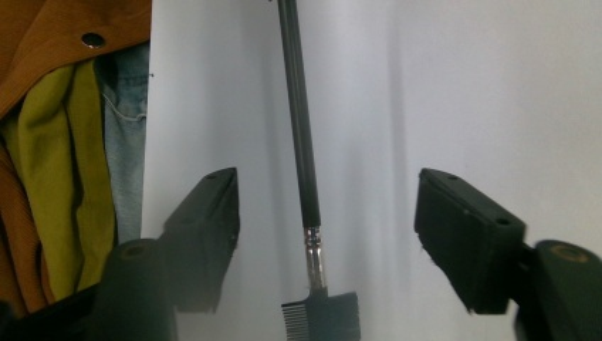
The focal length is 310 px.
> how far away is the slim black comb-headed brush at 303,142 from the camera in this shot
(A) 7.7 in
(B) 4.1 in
B
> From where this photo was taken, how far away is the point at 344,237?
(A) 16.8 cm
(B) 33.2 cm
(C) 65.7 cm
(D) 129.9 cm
A
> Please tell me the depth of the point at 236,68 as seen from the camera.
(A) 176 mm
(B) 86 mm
A
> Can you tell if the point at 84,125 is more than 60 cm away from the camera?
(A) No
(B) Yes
A
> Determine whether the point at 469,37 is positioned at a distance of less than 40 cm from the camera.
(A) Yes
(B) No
A
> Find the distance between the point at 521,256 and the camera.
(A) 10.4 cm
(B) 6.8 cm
B
